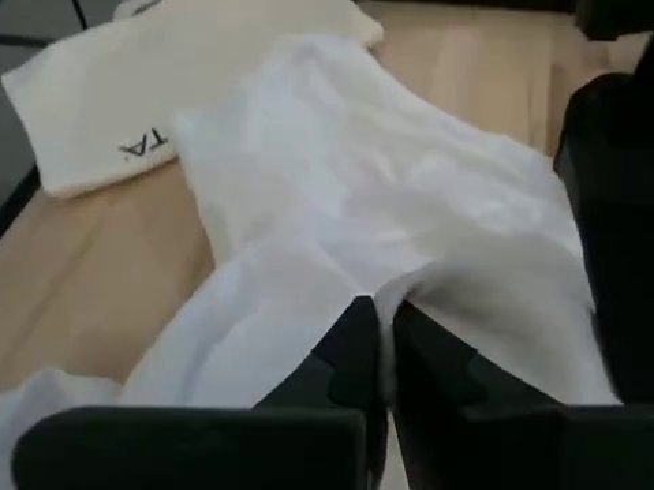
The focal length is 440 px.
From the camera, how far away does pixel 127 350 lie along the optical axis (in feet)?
0.94

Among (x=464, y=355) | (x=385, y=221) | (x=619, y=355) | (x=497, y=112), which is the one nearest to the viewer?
(x=464, y=355)

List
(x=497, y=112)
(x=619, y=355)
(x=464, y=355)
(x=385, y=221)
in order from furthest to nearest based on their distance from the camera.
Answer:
(x=497, y=112)
(x=385, y=221)
(x=619, y=355)
(x=464, y=355)

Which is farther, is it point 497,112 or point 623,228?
point 497,112

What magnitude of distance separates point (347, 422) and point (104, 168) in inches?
14.63

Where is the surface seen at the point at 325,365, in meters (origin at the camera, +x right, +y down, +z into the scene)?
(0.000, 0.019, 0.070)

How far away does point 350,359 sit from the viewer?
2.83 inches

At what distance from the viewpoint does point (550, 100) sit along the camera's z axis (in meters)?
0.35

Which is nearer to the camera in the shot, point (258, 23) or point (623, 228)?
point (623, 228)

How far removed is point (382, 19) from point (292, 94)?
0.15m

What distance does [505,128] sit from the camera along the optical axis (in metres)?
0.34

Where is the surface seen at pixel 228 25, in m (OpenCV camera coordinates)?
(-0.094, -0.212, 0.430)

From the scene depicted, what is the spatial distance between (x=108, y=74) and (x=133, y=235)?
0.580 feet

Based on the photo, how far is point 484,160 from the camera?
290 millimetres

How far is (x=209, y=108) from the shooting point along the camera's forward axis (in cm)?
36.8

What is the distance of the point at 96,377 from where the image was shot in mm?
279

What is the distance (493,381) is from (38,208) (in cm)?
39.2

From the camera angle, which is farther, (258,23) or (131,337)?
(258,23)

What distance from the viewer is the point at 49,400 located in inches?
9.43

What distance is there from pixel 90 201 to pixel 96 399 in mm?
174

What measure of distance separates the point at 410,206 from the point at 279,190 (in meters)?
0.09

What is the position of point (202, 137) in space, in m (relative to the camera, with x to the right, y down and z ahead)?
(-0.095, -0.083, 0.344)

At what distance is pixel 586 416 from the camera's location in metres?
0.03
